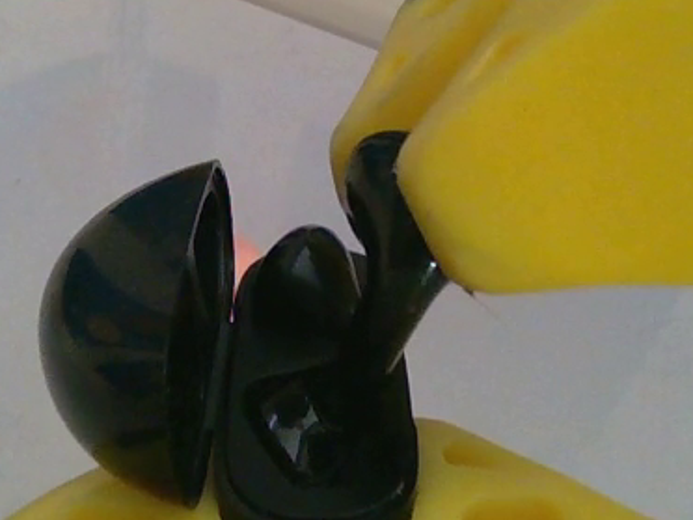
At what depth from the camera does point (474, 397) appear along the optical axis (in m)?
0.32

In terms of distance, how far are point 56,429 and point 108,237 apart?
20.0cm

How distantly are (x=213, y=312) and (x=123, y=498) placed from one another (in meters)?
0.02

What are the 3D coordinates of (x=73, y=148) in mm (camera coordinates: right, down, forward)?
(-152, -62, 397)

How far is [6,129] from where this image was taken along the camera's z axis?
15.47 inches

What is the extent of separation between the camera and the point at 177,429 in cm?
6.5

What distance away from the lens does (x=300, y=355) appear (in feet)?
0.26

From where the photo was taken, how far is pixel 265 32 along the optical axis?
628 mm

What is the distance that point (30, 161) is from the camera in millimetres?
375

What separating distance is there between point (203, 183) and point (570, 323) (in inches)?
12.84

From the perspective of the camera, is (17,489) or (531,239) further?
(17,489)

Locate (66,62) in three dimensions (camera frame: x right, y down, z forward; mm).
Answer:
(-193, -135, 483)

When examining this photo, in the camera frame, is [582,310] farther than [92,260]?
Yes

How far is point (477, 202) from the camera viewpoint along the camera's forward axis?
2.46 inches

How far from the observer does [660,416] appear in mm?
336

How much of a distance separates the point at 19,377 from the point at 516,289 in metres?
0.24

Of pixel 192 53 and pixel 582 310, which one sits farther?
pixel 192 53

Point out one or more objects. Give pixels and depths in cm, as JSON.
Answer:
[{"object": "open black charging case", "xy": [308, 487], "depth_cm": 6.9}, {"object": "black earbud", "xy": [388, 261], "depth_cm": 7.3}, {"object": "hinged lid", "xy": [135, 325], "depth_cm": 6.4}]
